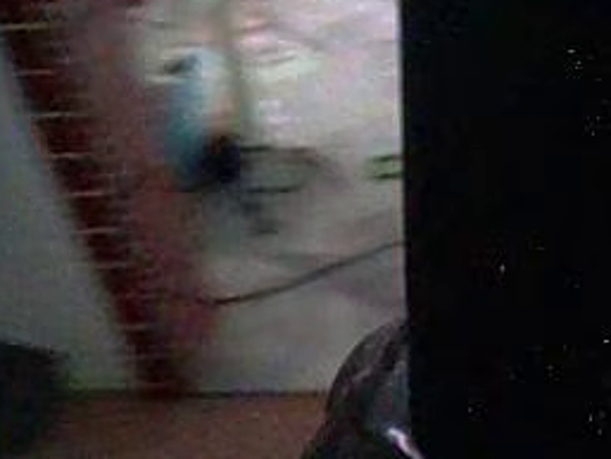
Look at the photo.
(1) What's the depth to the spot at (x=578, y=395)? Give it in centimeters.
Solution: Roughly 5.7 centimeters from the viewpoint.
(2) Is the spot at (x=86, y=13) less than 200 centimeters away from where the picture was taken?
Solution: Yes.
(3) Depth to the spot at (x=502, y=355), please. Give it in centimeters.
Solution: Around 5.8 centimeters.
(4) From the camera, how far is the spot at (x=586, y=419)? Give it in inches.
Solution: It's about 2.3 inches away.
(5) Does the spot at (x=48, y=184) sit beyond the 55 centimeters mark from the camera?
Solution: Yes.
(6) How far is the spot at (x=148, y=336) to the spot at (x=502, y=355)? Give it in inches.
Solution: The distance is about 48.8 inches.
